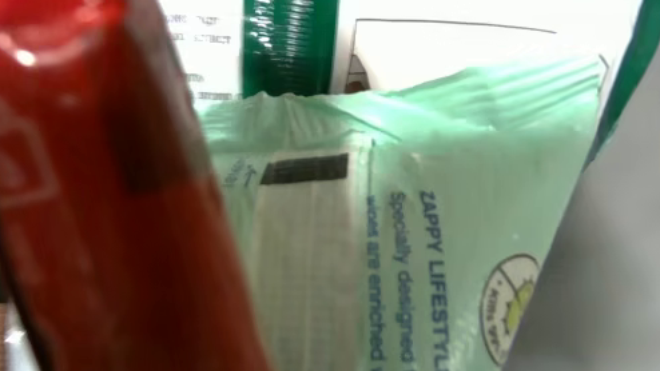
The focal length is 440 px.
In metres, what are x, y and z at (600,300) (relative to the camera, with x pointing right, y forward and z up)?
(0.071, 0.110, -0.030)

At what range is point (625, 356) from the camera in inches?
4.29

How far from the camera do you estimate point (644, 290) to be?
11.0cm

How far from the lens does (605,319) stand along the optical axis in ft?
0.36

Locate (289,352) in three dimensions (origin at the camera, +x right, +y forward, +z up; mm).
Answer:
(-7, 70, -28)

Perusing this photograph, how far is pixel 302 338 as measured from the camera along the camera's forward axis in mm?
71

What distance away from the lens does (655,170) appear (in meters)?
0.11

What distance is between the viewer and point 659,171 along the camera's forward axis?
11.0 centimetres

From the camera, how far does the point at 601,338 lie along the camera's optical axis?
0.359 ft

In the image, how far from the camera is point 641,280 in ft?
0.36

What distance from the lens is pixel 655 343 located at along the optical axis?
10.9cm

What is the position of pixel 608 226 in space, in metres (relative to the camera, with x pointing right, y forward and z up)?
(0.073, 0.110, -0.011)
